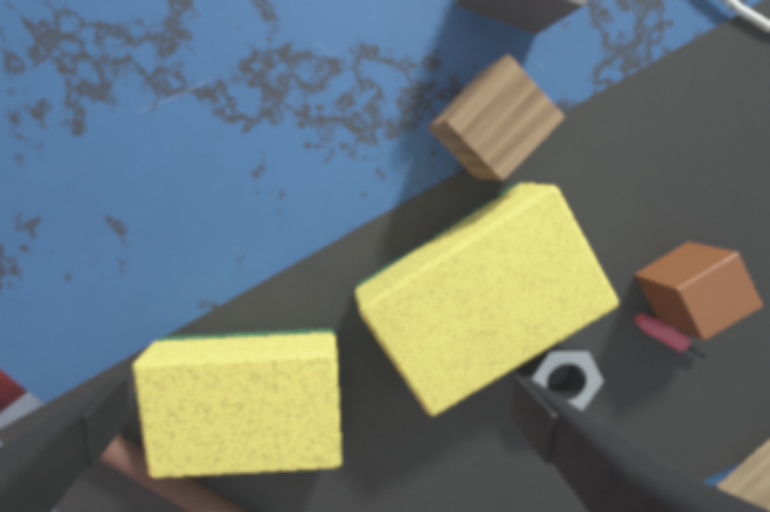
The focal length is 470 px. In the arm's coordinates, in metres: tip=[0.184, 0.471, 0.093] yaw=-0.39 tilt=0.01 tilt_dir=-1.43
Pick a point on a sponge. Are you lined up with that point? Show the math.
Sponge: at (240, 402)
Going straight down, the gripper lands at: (321, 288)
Gap right in the picture ~ -0.037 m
Gap up in the picture ~ -0.044 m
Picture right, in the arm's axes = (cos(yaw), sin(yaw)) = (cos(-0.39), sin(-0.39)) = (0.925, -0.380)
Picture up, in the arm's axes = (-sin(yaw), cos(yaw)) = (0.380, 0.925)
Move = gap right * picture right + gap up * picture up = -0.037 * (0.925, -0.380) + (-0.044) * (0.380, 0.925) = (-0.051, -0.027) m
New position = tip + move = (0.184, 0.471) + (-0.051, -0.027) = (0.133, 0.444) m
Distance to move = sqrt((-0.051)**2 + (-0.027)**2) = 0.058 m
Lined up (within 0.02 m)? 0.058 >= 0.02, so no
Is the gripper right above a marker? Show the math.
Marker: at (188, 496)
Going straight down, the gripper lands at: (321, 288)
Gap right in the picture ~ -0.070 m
Gap up in the picture ~ -0.109 m
Picture right, in the arm's axes = (cos(yaw), sin(yaw)) = (cos(-0.39), sin(-0.39)) = (0.925, -0.380)
Picture up, in the arm's axes = (-sin(yaw), cos(yaw)) = (0.380, 0.925)
Move = gap right * picture right + gap up * picture up = -0.070 * (0.925, -0.380) + (-0.109) * (0.380, 0.925) = (-0.106, -0.074) m
New position = tip + move = (0.184, 0.471) + (-0.106, -0.074) = (0.078, 0.397) m
Distance to move = sqrt((-0.106)**2 + (-0.074)**2) = 0.129 m
Lined up (within 0.02 m)? 0.129 >= 0.02, so no
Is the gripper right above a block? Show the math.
Block: at (496, 121)
Going straight down, the gripper lands at: (321, 288)
Gap right in the picture ~ 0.069 m
Gap up in the picture ~ 0.078 m
Picture right, in the arm's axes = (cos(yaw), sin(yaw)) = (cos(-0.39), sin(-0.39)) = (0.925, -0.380)
Picture up, in the arm's axes = (-sin(yaw), cos(yaw)) = (0.380, 0.925)
Move = gap right * picture right + gap up * picture up = 0.069 * (0.925, -0.380) + 0.078 * (0.380, 0.925) = (0.093, 0.046) m
New position = tip + move = (0.184, 0.471) + (0.093, 0.046) = (0.277, 0.517) m
Distance to move = sqrt(0.093**2 + 0.046**2) = 0.104 m
Lined up (within 0.02 m)? 0.104 >= 0.02, so no
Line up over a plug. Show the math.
Plug: at (666, 334)
Going straight down, the gripper lands at: (321, 288)
Gap right in the picture ~ 0.174 m
Gap up in the picture ~ -0.021 m
Picture right, in the arm's axes = (cos(yaw), sin(yaw)) = (cos(-0.39), sin(-0.39)) = (0.925, -0.380)
Picture up, in the arm's axes = (-sin(yaw), cos(yaw)) = (0.380, 0.925)
Move = gap right * picture right + gap up * picture up = 0.174 * (0.925, -0.380) + (-0.021) * (0.380, 0.925) = (0.153, -0.086) m
New position = tip + move = (0.184, 0.471) + (0.153, -0.086) = (0.337, 0.385) m
Distance to move = sqrt(0.153**2 + (-0.086)**2) = 0.176 m
Lined up before the move (within 0.02 m)? 0.176 >= 0.02, so no
